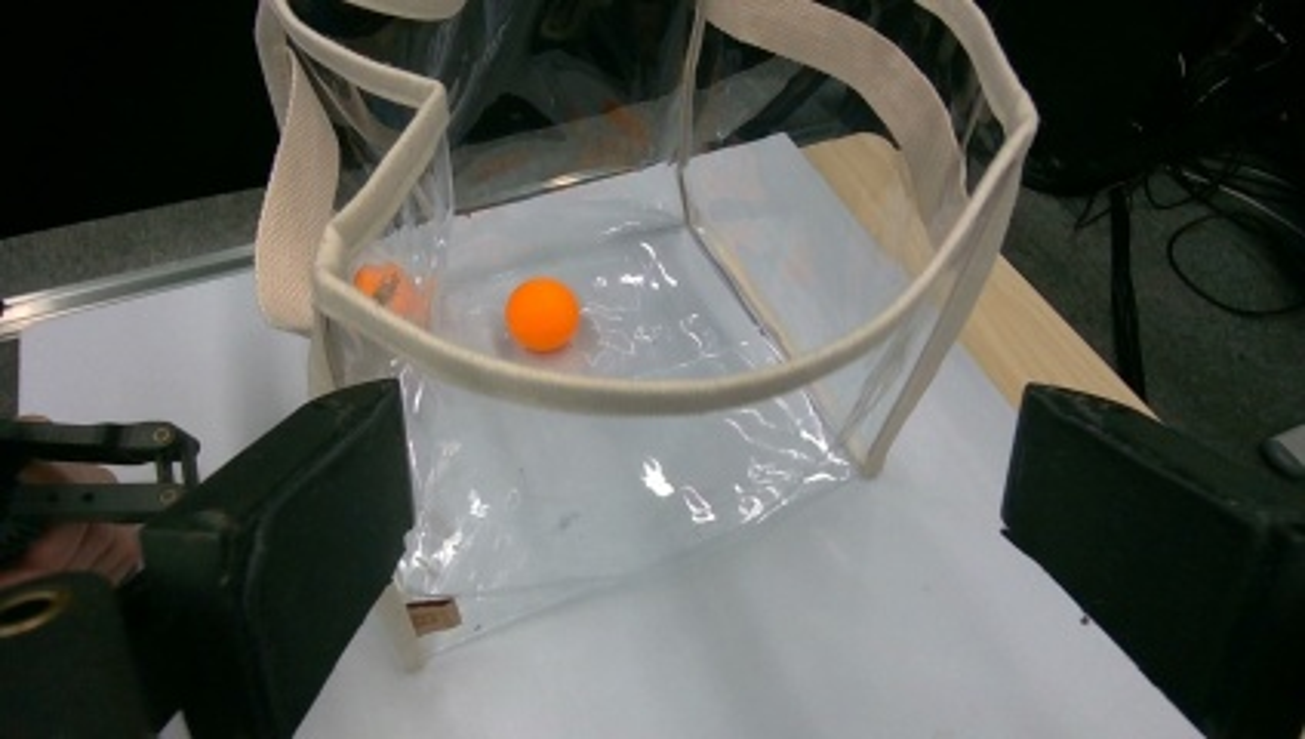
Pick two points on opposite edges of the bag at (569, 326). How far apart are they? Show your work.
Physical size ~ 23.8 cm
Endpoints: (281, 326), (958, 326)
Apparent size = 958 - 281 = 677 px
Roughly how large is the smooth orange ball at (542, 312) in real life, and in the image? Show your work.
Physical size ~ 4.0 cm
Endpoints: (517, 288), (570, 340)
Apparent size = sqrt((570 - 517)**2 + (340 - 288)**2) = 74 px
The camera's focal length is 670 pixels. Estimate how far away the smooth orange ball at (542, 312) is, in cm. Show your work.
Distance = focal length * physical size / apparent size = 670 * 4.0 / 74 = 36.2 cm
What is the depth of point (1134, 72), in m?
1.27
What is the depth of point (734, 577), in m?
0.32
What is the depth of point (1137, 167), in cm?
143.3
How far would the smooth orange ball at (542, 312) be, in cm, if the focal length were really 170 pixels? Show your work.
Distance = focal length * physical size / apparent size = 170 * 4.0 / 74 = 9.2 cm
